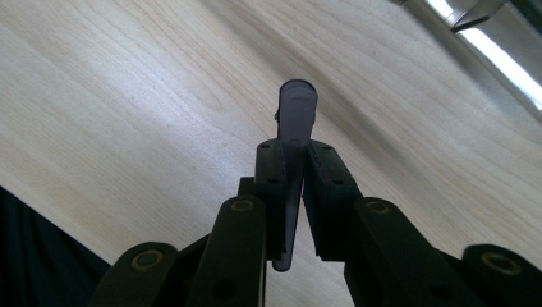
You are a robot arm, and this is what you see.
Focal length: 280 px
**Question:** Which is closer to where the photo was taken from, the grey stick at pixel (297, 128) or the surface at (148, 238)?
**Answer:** The grey stick at pixel (297, 128) is closest.

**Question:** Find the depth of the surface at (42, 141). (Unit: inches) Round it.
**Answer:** It's 7 in away.

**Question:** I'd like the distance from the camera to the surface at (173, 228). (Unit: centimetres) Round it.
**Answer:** Around 18 cm.

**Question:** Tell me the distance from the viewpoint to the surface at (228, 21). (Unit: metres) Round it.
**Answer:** 0.16 m or so.

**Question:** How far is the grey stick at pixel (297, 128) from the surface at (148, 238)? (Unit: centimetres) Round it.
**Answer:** Looks like 14 cm.

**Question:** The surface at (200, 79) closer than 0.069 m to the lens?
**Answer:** nope

